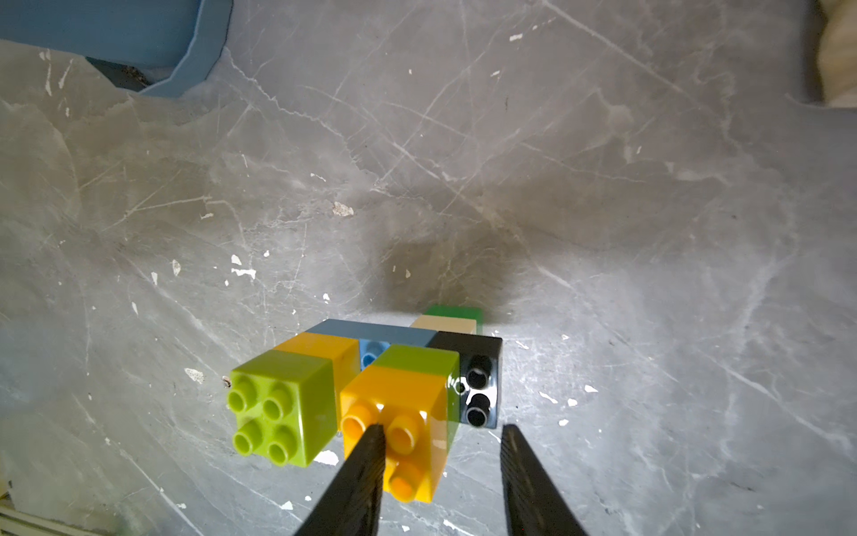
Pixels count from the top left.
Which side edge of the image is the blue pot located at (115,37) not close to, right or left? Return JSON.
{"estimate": "right"}
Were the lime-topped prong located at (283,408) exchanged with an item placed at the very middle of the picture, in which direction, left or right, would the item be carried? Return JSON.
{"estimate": "left"}
